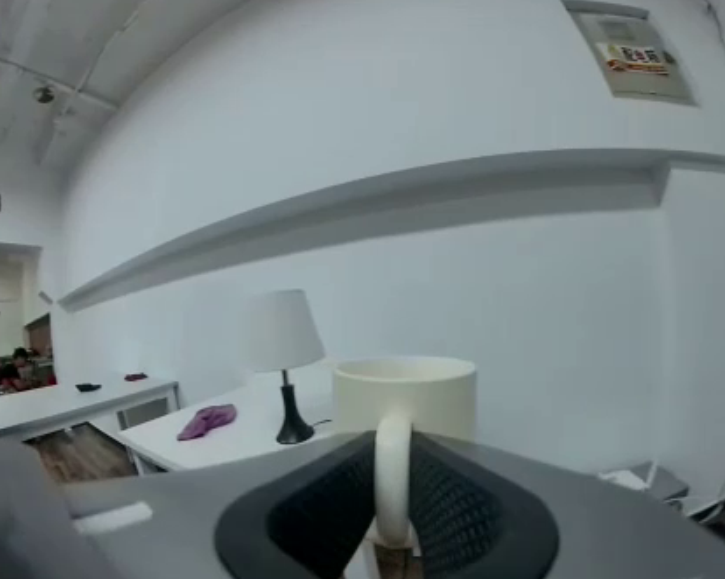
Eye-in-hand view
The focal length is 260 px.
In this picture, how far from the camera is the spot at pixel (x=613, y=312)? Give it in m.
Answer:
It's about 0.625 m away.
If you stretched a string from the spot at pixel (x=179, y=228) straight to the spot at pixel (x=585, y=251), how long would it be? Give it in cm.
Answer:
I get 164.7 cm.
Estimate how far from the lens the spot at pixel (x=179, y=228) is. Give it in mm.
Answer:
The depth is 1132 mm.
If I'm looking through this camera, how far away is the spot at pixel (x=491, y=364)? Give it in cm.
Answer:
Maybe 76.4 cm.
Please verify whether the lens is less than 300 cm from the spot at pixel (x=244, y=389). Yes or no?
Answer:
Yes
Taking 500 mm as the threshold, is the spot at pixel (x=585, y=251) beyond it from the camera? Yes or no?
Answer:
Yes
